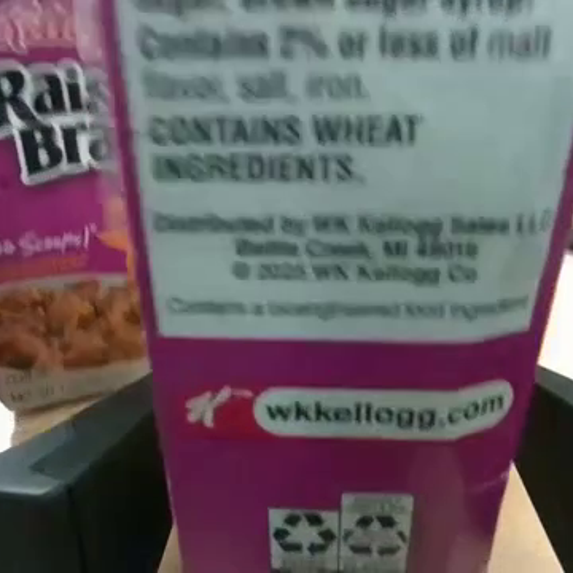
If the camera had to dodge the Raisin Bran box located at (7, 96), which way should it dodge, right or left?
A. right B. left
A
If you stood opposite the camera facing the lens, which side is the Raisin Bran box located at (7, 96) on, right or left?
A. left B. right
B
